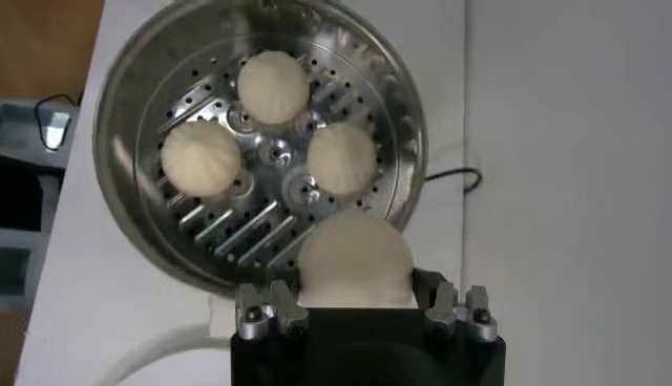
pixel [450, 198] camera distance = 22.1 inches
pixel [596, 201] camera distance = 13.3 inches
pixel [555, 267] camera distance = 14.8 inches
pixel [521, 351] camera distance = 16.1 inches
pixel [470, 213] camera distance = 22.0 inches
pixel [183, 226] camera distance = 14.1 inches
